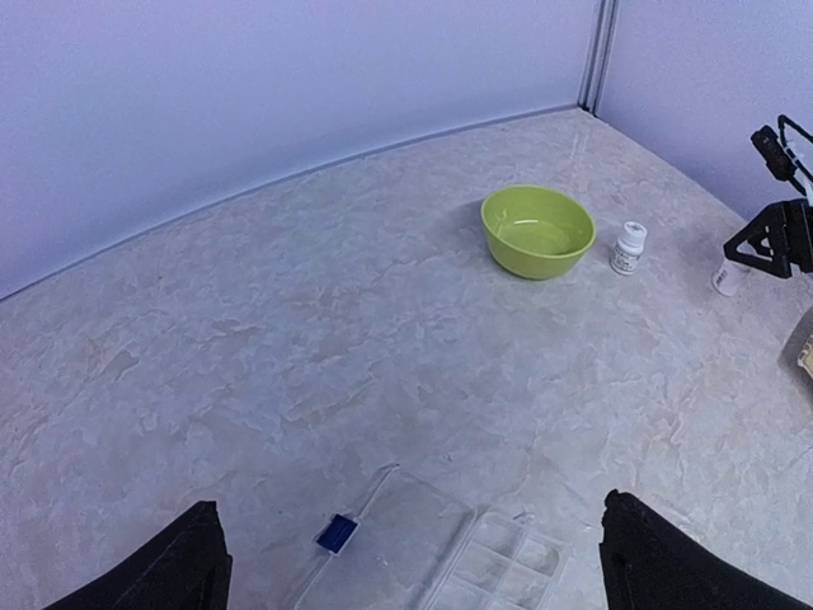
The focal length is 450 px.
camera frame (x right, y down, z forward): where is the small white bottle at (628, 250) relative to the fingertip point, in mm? (219, -106, 317)
